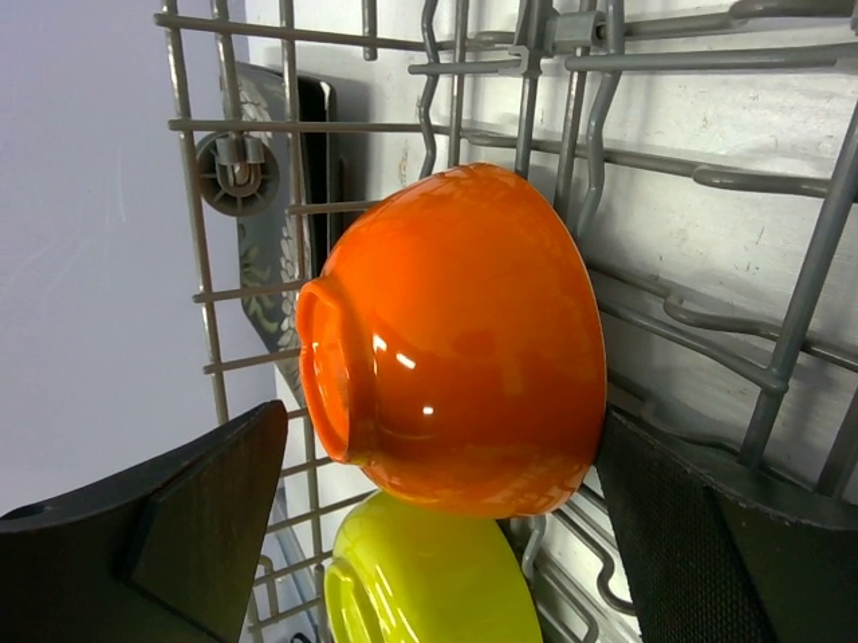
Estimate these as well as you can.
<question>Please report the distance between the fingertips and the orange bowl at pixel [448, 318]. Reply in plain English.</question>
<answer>About 0.03 m from the orange bowl at pixel [448, 318].</answer>
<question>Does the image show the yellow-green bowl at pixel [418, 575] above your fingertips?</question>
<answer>No.</answer>
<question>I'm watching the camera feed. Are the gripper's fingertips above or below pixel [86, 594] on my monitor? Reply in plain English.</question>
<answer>In the photo, the gripper's fingertips are above pixel [86, 594].</answer>
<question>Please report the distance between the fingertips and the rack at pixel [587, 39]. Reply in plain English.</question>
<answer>About 0.10 m from the rack.</answer>
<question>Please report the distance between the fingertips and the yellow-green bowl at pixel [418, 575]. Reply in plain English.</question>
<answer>About 0.08 m from the yellow-green bowl at pixel [418, 575].</answer>
